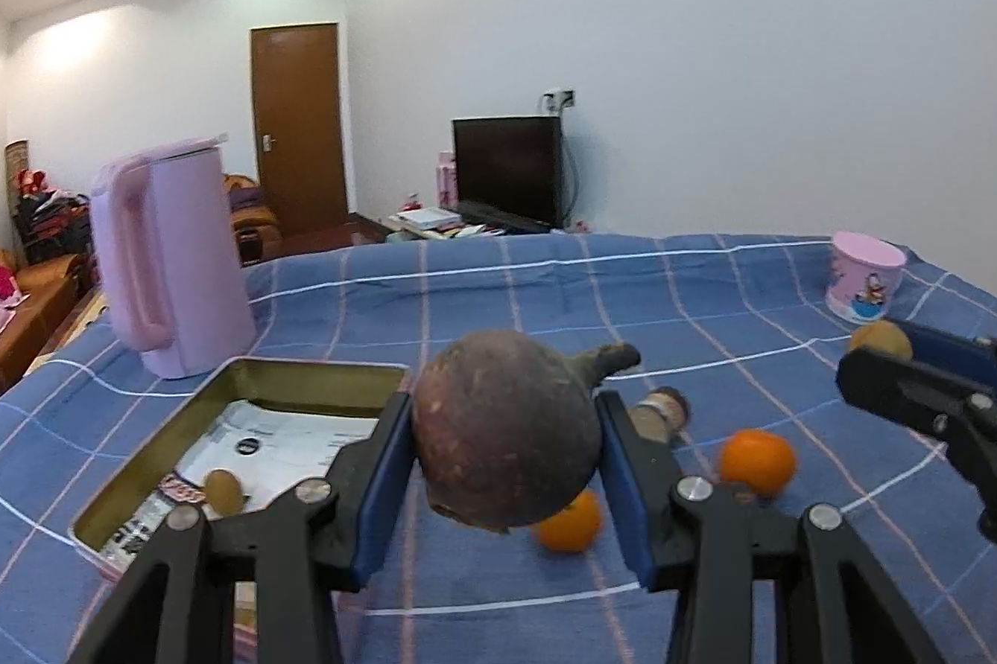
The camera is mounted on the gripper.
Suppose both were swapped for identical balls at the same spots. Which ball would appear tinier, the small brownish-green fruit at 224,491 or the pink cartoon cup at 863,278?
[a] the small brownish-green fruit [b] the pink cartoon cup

b

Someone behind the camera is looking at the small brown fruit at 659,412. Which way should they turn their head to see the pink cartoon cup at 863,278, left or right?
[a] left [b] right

b

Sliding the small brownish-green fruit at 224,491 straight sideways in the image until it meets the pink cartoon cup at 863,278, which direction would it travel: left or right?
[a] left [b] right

b

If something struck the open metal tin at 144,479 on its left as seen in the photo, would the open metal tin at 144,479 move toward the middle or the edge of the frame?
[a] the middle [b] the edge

a

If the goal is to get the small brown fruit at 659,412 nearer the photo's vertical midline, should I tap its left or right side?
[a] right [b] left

a

